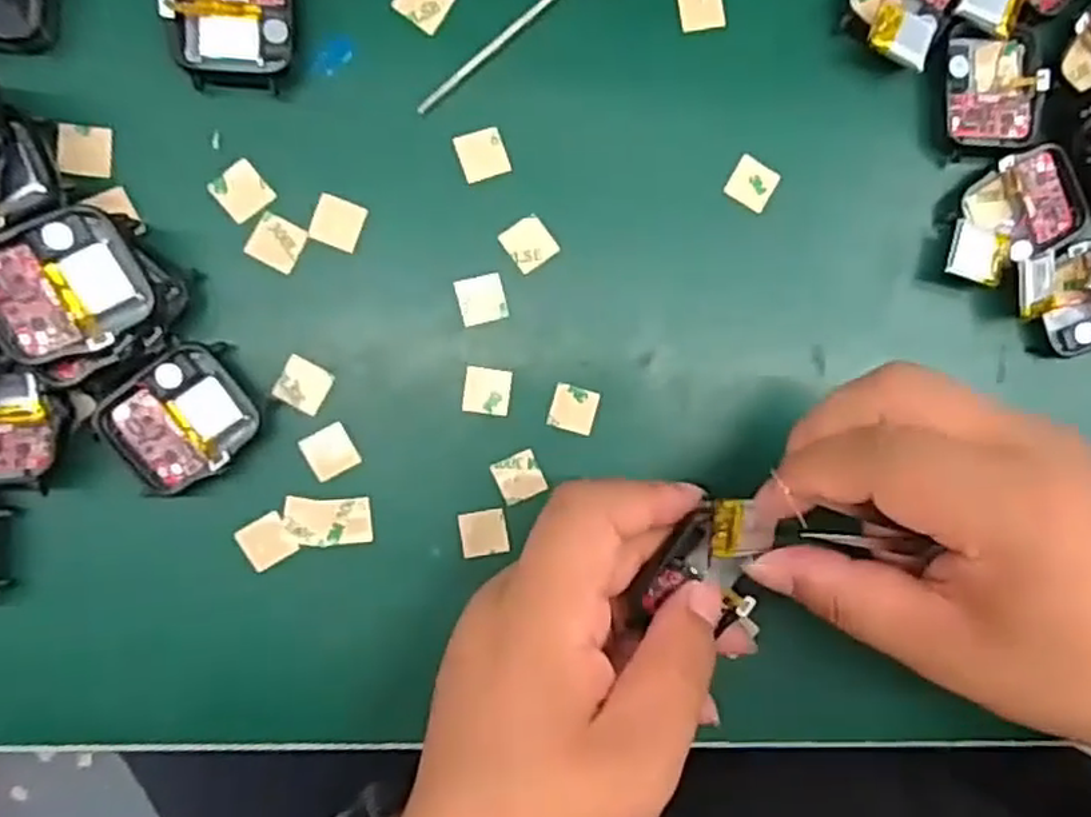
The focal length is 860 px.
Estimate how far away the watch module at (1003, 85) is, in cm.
30.8
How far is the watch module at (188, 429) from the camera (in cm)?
27.7
